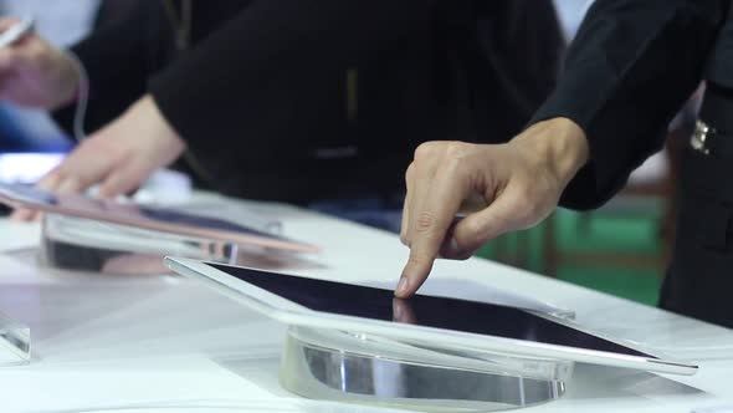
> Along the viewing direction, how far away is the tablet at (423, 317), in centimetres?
~90.5cm
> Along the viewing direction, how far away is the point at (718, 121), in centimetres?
~126.0cm
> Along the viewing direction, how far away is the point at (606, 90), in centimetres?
~119.9cm
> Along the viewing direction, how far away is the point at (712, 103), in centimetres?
~127.2cm
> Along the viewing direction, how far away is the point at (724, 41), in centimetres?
~125.8cm
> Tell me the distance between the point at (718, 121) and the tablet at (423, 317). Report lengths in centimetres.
~43.3cm
